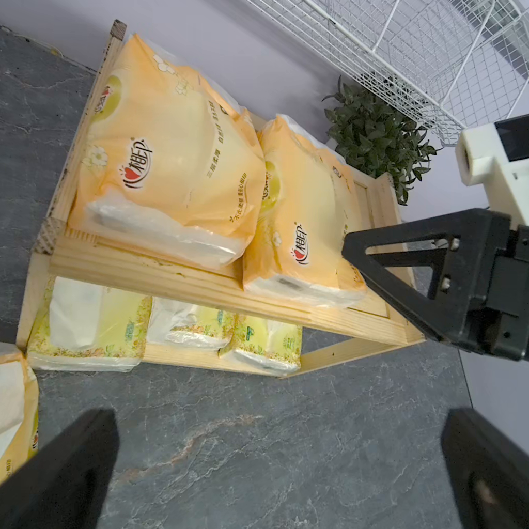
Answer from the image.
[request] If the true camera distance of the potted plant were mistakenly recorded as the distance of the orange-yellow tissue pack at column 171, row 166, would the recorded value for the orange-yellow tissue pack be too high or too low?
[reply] too high
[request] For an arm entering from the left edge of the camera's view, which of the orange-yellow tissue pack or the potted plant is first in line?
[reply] the orange-yellow tissue pack
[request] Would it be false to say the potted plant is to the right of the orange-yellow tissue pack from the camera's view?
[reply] no
